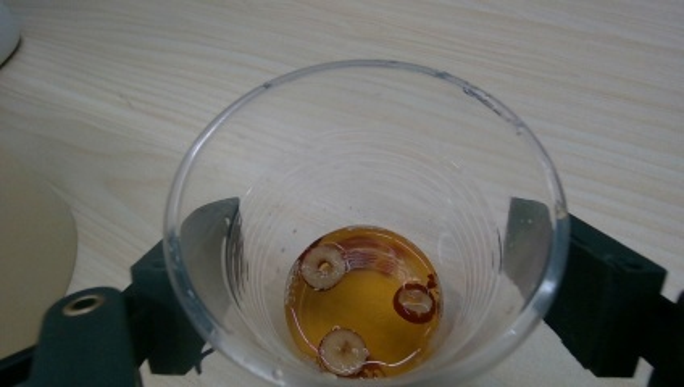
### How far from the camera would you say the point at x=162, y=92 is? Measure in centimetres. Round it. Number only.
23

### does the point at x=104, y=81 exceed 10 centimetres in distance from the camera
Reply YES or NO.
YES

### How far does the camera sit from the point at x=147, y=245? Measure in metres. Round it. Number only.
0.16

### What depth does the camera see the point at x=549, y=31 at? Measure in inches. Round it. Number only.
10

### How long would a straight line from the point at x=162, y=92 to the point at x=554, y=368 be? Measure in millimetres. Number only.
256

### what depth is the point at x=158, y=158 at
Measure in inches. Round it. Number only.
8

